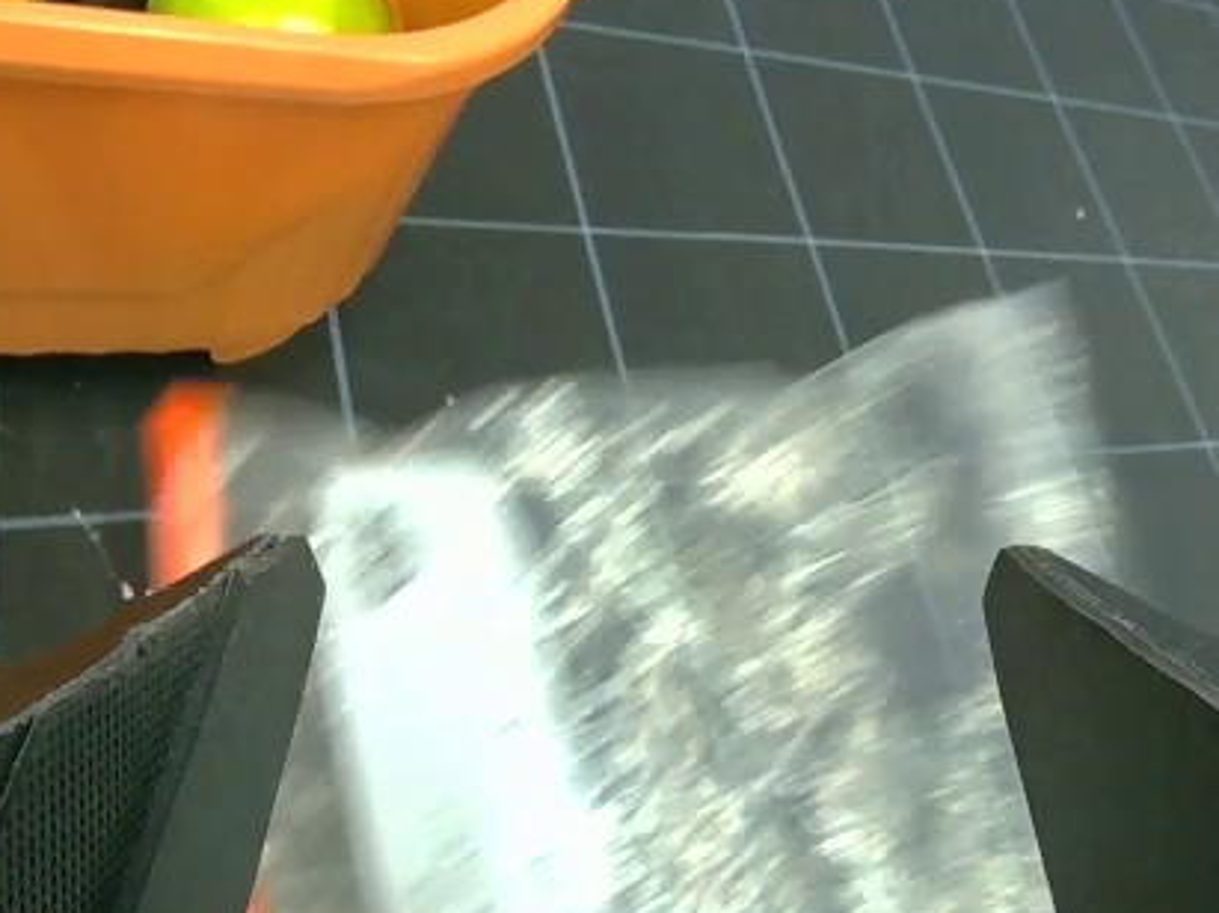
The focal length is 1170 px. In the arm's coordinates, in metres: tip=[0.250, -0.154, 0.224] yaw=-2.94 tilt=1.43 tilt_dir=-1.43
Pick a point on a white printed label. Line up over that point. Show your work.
White printed label: pixel (484, 858)
Spot straight below the gripper: (337, 856)
Error right in the image ≈ 0.040 m
Error up in the image ≈ 0.003 m
Image right, in the arm's axes = (cos(yaw), sin(yaw)) = (cos(-2.94), sin(-2.94)) = (-0.980, -0.200)
Image up, in the arm's axes = (-sin(yaw), cos(yaw)) = (0.200, -0.980)
Move = error right × image right + error up × image up = 0.040 × (-0.980, -0.200) + 0.003 × (0.200, -0.980) = (-0.039, -0.011) m
Goal = tip + move = (0.250, -0.154) + (-0.039, -0.011) = (0.211, -0.165) m
Distance to move = √((-0.039)² + (-0.011)²) = 0.041 m
Lined up to begin with (within 0.02 m)? 0.041 ≥ 0.02, so no
